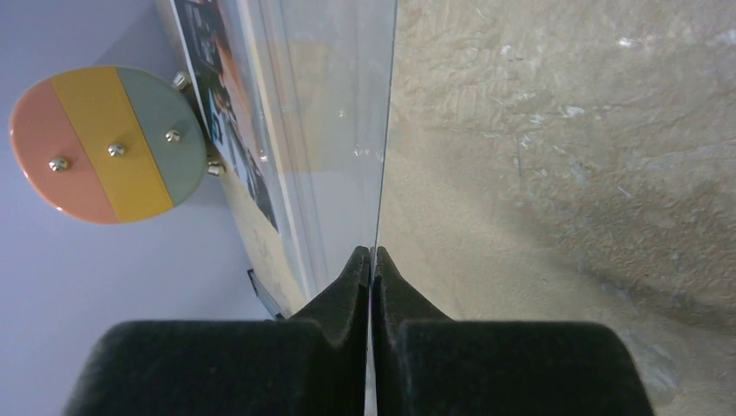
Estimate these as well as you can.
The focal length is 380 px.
As for the point at (319, 211) and the point at (68, 145), the farther away is the point at (68, 145).
The point at (24, 35) lies at roughly fifty-nine centimetres from the camera.
Seen from the camera, the point at (627, 150) lies at a depth of ten centimetres.
Checking the point at (703, 357) against the point at (164, 113), the farther from the camera turns out to be the point at (164, 113).
The point at (325, 148) lies at roughly twenty-seven centimetres from the camera.
